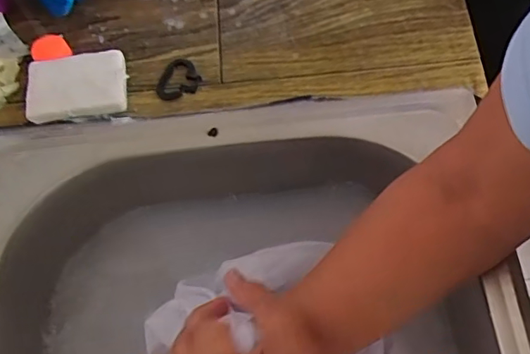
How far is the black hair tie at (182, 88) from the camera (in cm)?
43.9
